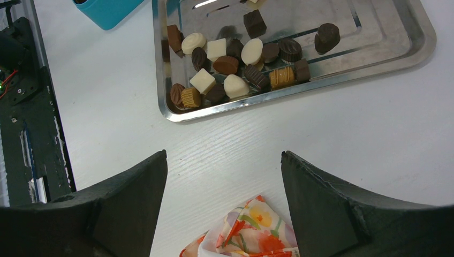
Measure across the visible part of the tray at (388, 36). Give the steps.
Actual span ≈ 34.1 cm
Edge pixels: (156, 61), (422, 61)
Span in the image = 422 - 156 = 266 px
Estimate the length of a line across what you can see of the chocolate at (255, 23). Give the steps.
Actual span ≈ 2.6 cm
Edge pixels: (246, 28), (263, 20)
Span in the image = sqrt((263 - 246)^2 + (28 - 20)^2) = 19 px
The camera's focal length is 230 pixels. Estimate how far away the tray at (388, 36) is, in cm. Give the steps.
Depth = focal length * actual span / span in the image = 230 * 34.1 / 266 = 29.5 cm
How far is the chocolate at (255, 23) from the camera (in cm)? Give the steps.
Depth = focal length * actual span / span in the image = 230 * 2.6 / 19 = 31.5 cm
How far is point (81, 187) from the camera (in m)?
0.348
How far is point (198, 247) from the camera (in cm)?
26.2
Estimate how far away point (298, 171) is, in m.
0.114
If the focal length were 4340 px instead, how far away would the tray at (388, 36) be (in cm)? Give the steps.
Depth = focal length * actual span / span in the image = 4340 * 34.1 / 266 = 556.4 cm
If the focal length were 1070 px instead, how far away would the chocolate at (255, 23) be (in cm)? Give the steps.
Depth = focal length * actual span / span in the image = 1070 * 2.6 / 19 = 146.4 cm
